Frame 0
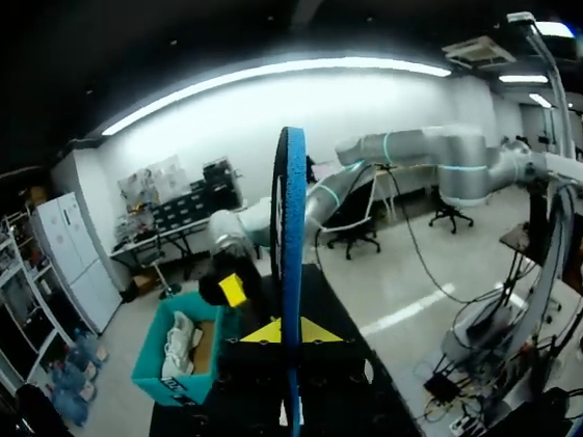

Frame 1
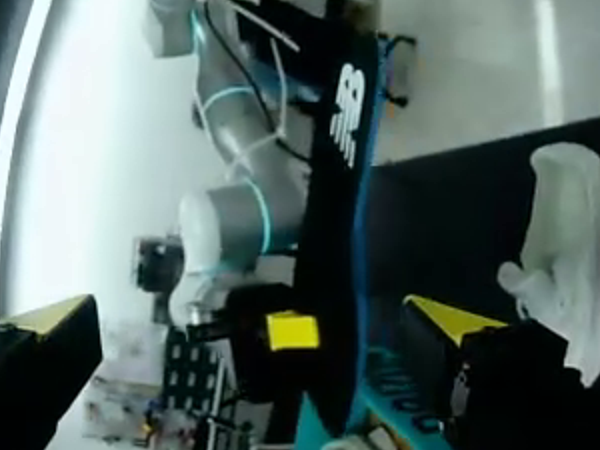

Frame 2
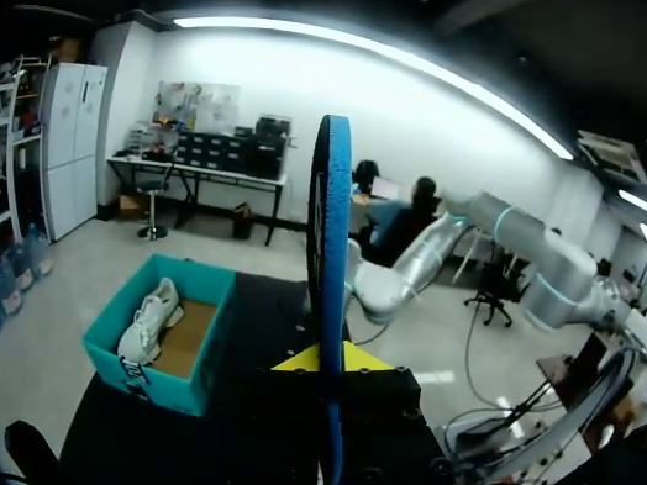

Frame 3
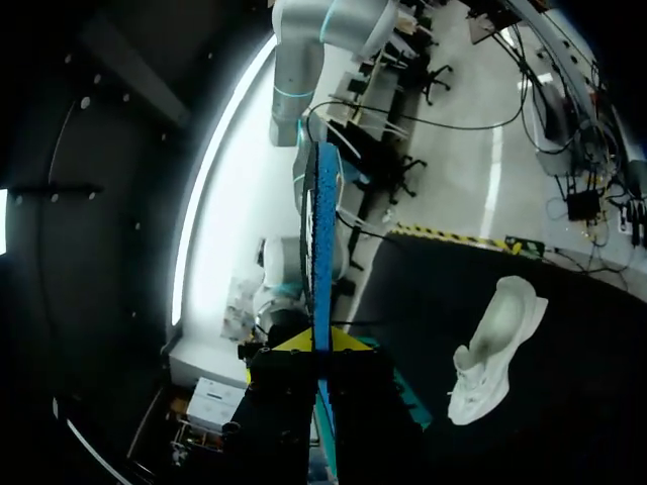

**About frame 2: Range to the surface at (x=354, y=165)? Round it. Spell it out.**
three hundred two centimetres

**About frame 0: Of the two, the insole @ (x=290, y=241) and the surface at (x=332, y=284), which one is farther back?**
the surface at (x=332, y=284)

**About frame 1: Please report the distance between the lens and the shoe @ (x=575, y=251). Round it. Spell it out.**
thirty-six centimetres

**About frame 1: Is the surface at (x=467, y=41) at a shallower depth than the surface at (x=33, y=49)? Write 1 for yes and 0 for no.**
1

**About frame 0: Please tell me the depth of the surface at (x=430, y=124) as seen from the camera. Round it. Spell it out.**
three hundred twenty centimetres

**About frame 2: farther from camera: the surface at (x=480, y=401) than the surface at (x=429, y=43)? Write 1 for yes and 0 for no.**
0

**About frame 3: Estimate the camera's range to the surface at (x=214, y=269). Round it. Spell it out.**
two hundred ninety-eight centimetres

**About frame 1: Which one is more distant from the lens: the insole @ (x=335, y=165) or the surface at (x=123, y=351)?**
the surface at (x=123, y=351)

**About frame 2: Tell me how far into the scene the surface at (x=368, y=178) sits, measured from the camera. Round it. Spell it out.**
three hundred three centimetres

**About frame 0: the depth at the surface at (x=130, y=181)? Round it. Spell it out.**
two hundred seventy-seven centimetres

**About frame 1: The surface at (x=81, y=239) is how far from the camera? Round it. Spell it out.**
two hundred eighty-nine centimetres

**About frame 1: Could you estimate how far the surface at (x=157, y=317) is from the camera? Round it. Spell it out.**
two hundred eighty-five centimetres

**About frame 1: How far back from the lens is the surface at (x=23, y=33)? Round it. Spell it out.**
two hundred twenty-two centimetres

